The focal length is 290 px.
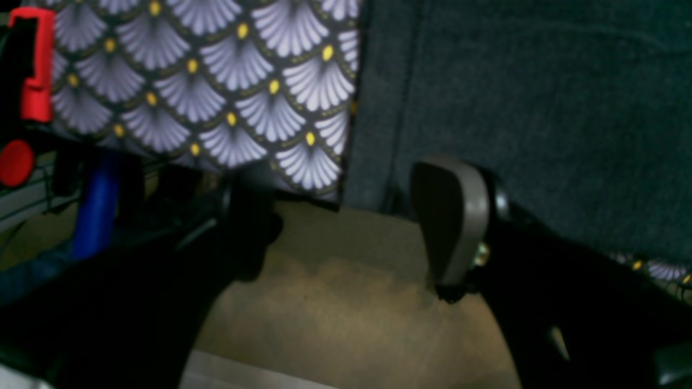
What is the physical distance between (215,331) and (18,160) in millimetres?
1242

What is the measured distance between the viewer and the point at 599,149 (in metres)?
0.13

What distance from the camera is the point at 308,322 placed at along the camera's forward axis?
1133 millimetres

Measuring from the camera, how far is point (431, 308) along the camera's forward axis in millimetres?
1058

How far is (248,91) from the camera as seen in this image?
0.14 metres

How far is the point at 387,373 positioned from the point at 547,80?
50.29 inches

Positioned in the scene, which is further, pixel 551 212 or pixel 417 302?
pixel 417 302

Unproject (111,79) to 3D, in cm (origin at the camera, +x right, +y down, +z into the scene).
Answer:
(-11.5, -5.6, 13.9)

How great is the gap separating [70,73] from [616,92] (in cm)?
25.0

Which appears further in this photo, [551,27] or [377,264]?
[377,264]

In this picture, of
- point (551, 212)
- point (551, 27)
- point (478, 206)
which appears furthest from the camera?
point (551, 212)

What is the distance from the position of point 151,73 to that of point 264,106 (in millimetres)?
55

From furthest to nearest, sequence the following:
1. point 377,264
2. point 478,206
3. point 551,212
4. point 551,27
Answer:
point 377,264 → point 551,212 → point 551,27 → point 478,206

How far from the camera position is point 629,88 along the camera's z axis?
124 millimetres

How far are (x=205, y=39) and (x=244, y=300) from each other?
1.15 meters

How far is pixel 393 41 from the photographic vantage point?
12.6 centimetres

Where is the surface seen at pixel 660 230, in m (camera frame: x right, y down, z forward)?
(0.151, 0.016, 0.141)

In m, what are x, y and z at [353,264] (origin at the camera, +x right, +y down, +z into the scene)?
(0.005, 0.238, 1.043)

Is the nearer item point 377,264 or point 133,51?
point 133,51

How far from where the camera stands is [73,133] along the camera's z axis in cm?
14.8

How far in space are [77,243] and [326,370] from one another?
3.883ft

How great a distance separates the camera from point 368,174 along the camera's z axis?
0.15 m

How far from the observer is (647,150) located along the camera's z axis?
0.13 metres
